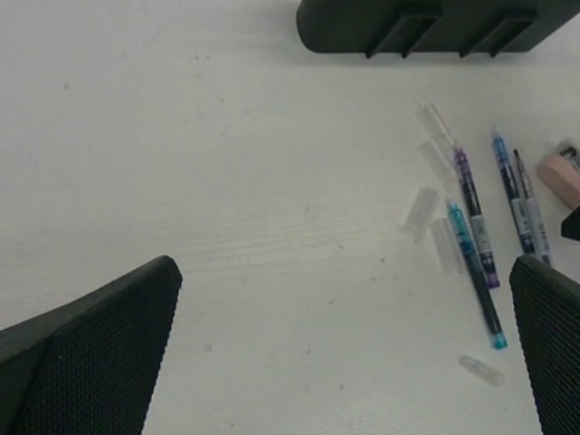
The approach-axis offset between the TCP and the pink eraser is 24.4 cm.
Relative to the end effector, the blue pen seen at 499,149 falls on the right.
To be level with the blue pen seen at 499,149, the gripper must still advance 26.2 cm.
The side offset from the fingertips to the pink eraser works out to 16.8 cm right.
